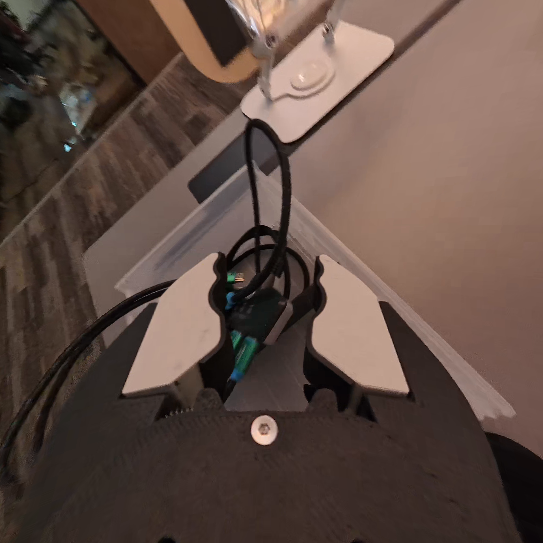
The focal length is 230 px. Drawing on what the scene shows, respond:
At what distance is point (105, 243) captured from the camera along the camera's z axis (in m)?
0.46

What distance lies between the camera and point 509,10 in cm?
29.9

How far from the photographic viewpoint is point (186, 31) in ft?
0.72

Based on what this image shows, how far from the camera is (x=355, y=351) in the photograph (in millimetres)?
71

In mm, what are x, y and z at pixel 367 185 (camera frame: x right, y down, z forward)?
(126, -113, 301)

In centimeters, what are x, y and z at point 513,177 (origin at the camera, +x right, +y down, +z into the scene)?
(26.0, -10.1, 24.5)

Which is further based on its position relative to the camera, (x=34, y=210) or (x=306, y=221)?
(x=34, y=210)

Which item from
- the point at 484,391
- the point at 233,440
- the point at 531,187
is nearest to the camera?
the point at 233,440

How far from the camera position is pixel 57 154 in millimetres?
2397

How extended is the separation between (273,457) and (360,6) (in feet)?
2.07

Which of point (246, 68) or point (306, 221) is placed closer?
point (306, 221)

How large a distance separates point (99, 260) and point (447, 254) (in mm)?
567

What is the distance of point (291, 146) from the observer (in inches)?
14.33

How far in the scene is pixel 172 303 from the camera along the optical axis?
0.296ft

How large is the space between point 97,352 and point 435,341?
5.749ft

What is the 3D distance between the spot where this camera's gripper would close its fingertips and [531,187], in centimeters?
29.6

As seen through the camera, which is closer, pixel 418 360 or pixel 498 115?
pixel 418 360

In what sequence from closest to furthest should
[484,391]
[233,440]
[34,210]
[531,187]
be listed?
1. [233,440]
2. [484,391]
3. [531,187]
4. [34,210]

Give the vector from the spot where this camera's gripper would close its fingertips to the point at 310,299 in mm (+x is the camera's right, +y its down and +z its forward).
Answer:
(40, 38, 87)

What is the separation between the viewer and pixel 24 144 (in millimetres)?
2849

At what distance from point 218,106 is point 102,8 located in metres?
1.07

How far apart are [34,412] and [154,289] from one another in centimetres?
201.2

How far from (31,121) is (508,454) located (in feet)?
15.79

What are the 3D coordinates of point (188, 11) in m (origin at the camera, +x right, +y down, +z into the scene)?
(-0.077, -0.242, 0.212)

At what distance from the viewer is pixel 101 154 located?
6.701 ft

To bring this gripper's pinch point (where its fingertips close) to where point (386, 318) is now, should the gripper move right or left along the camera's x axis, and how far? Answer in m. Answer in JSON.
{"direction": "right", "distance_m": 0.042}

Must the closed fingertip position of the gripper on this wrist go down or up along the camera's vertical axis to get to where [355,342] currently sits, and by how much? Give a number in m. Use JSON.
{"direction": "down", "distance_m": 0.032}
